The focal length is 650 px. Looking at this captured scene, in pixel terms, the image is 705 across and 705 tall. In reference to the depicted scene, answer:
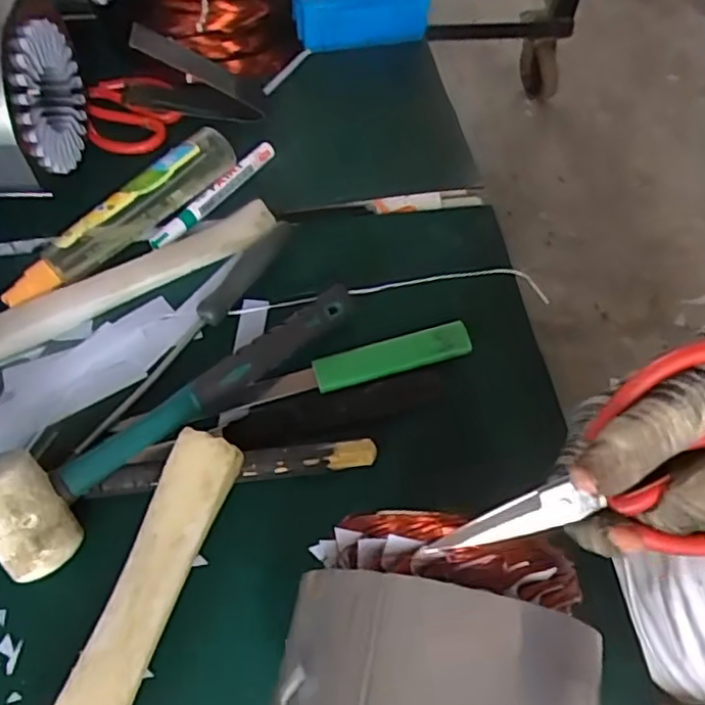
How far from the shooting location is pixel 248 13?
624 millimetres

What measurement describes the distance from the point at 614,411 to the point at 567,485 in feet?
0.124

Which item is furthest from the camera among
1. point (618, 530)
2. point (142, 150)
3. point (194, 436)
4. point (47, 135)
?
point (142, 150)

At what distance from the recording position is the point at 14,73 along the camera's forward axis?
45.7 cm

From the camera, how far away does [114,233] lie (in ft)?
1.753

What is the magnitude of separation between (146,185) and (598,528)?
416 millimetres

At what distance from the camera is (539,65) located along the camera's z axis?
1.590 metres

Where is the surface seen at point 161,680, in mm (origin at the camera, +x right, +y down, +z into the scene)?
(-112, 193, 384)

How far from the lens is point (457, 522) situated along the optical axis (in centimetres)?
30.1

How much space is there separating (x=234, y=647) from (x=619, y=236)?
133.0 cm

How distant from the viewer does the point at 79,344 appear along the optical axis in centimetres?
49.2

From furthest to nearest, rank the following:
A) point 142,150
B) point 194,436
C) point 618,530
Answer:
point 142,150 → point 194,436 → point 618,530

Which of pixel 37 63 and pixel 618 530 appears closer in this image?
pixel 618 530

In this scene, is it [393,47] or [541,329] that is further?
[541,329]

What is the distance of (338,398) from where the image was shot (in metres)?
0.469

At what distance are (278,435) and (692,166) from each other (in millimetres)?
1490

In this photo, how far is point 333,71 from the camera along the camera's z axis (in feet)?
2.130

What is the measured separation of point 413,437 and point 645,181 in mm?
1351

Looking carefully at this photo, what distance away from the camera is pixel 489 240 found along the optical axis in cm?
53.7

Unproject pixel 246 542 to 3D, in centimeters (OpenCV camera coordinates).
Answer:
(-6.9, 12.4, 42.9)

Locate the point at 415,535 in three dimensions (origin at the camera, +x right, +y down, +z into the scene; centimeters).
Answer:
(2.9, 8.4, 30.2)

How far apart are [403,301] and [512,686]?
0.299 m

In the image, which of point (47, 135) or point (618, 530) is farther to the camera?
point (47, 135)
